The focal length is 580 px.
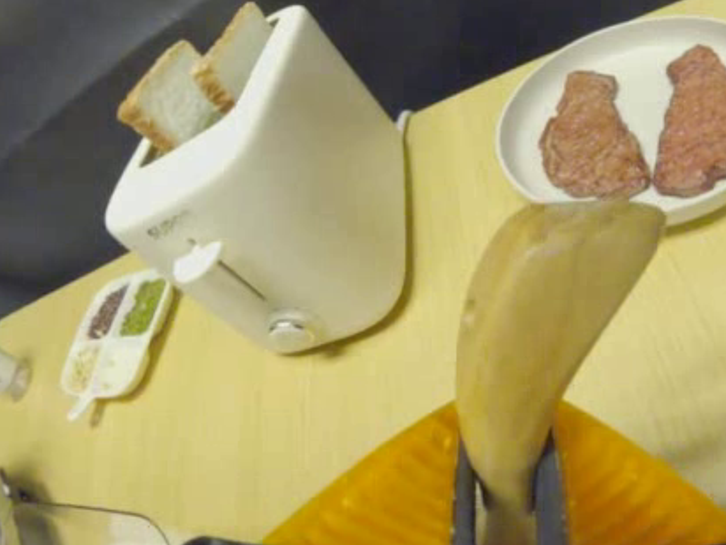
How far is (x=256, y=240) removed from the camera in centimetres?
30.0

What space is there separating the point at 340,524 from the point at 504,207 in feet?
0.982

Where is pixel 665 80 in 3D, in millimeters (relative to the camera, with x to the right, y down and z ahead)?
(206, -148, 330)

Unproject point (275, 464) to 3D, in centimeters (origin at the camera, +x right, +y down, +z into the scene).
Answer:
(-6.1, 14.0, 34.4)

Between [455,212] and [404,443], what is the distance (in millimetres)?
283

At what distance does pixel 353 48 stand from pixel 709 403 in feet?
1.684

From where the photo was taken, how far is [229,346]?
17.52 inches

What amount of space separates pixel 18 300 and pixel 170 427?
26.81 inches

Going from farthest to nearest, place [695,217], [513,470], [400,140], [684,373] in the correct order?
[400,140]
[695,217]
[684,373]
[513,470]

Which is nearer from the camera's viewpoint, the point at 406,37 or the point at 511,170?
the point at 511,170

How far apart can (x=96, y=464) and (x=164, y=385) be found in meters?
0.126

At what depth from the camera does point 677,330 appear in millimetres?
240

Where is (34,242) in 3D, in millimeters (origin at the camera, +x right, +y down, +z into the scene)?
(-531, -28, 796)

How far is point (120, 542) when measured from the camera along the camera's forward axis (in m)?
0.382

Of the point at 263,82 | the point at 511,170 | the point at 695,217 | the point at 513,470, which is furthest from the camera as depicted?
the point at 511,170

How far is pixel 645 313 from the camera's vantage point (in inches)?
10.08

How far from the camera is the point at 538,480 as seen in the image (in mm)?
105

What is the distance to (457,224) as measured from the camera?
37.9 centimetres

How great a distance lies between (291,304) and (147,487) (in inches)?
9.08

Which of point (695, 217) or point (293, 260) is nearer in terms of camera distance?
point (695, 217)

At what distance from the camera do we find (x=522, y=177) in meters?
0.341

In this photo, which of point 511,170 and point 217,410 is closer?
point 511,170

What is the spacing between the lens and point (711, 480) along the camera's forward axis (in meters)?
0.190
